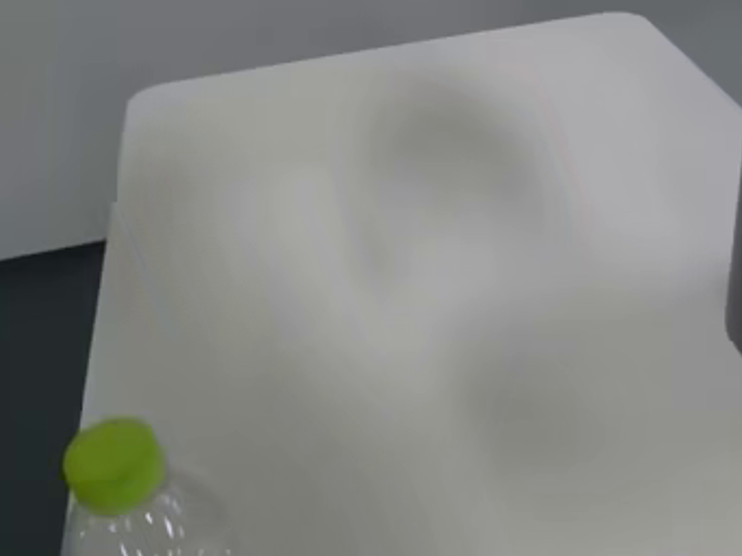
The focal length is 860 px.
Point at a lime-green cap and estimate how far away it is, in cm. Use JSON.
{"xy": [111, 463], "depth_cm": 27.4}
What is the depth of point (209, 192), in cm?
78.9
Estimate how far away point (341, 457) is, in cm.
53.6
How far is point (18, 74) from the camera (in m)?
1.79
